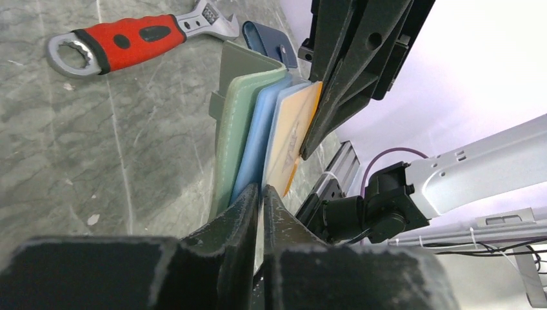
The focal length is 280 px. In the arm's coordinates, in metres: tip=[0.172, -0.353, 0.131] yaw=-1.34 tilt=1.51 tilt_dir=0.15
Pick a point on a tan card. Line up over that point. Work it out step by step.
Tan card: at (293, 129)
Where the gripper would land: (139, 229)
Gap right in the image ≈ -0.003 m
Gap up in the image ≈ 0.027 m
Image right, in the arm's axes = (cos(yaw), sin(yaw)) = (cos(-1.34), sin(-1.34)) = (0.229, -0.973)
Image up, in the arm's axes = (-sin(yaw), cos(yaw)) = (0.973, 0.229)
Move = gap right · image right + gap up · image up = -0.003 · (0.229, -0.973) + 0.027 · (0.973, 0.229) = (0.026, 0.009) m
Target = tip + move = (0.172, -0.353) + (0.026, 0.009) = (0.198, -0.344) m
Length of the move = √(0.026² + 0.009²) = 0.028 m
Lined up to begin with (within 0.02 m)? 0.028 ≥ 0.02, so no
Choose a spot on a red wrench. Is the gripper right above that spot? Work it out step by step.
Red wrench: at (129, 39)
Where the gripper would land: (139, 229)
Gap right in the image ≈ -0.065 m
Gap up in the image ≈ 0.140 m
Image right, in the arm's axes = (cos(yaw), sin(yaw)) = (cos(-1.34), sin(-1.34)) = (0.229, -0.973)
Image up, in the arm's axes = (-sin(yaw), cos(yaw)) = (0.973, 0.229)
Move = gap right · image right + gap up · image up = -0.065 · (0.229, -0.973) + 0.140 · (0.973, 0.229) = (0.121, 0.095) m
Target = tip + move = (0.172, -0.353) + (0.121, 0.095) = (0.293, -0.258) m
Length of the move = √(0.121² + 0.095²) = 0.154 m
Lined up (within 0.02 m)? 0.154 ≥ 0.02, so no
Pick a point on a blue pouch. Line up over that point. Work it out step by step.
Blue pouch: at (271, 42)
Where the gripper would land: (139, 229)
Gap right in the image ≈ 0.102 m
Gap up in the image ≈ 0.315 m
Image right, in the arm's axes = (cos(yaw), sin(yaw)) = (cos(-1.34), sin(-1.34)) = (0.229, -0.973)
Image up, in the arm's axes = (-sin(yaw), cos(yaw)) = (0.973, 0.229)
Move = gap right · image right + gap up · image up = 0.102 · (0.229, -0.973) + 0.315 · (0.973, 0.229) = (0.330, -0.027) m
Target = tip + move = (0.172, -0.353) + (0.330, -0.027) = (0.502, -0.380) m
Length of the move = √(0.330² + (-0.027)²) = 0.331 m
Lined up to begin with (within 0.02 m)? 0.331 ≥ 0.02, so no
